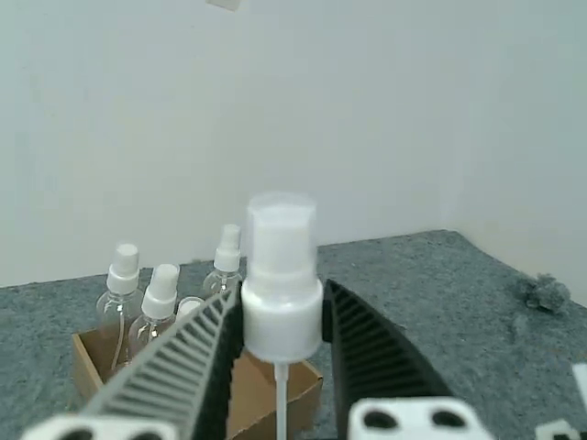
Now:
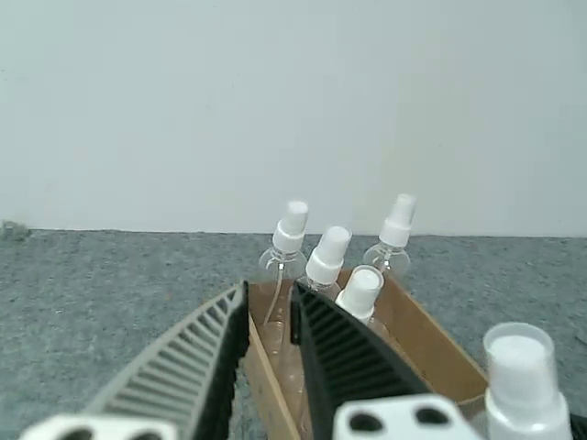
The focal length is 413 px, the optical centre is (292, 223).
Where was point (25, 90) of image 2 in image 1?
out of view
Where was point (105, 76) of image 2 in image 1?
out of view
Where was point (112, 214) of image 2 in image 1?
out of view
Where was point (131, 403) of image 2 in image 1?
on the gripper
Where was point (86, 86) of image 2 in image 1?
out of view
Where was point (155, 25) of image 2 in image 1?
out of view
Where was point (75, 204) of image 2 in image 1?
out of view
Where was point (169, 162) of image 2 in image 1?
out of view
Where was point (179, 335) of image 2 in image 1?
on the gripper
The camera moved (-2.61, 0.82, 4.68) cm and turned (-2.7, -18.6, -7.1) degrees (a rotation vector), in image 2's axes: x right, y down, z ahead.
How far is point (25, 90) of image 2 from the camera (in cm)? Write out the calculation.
Match in image 1: out of view, so can't triangulate
Depth by eye: about 49.6 cm
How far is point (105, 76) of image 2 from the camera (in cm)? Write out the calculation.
Match in image 1: out of view, so can't triangulate
Depth by eye: about 49.9 cm
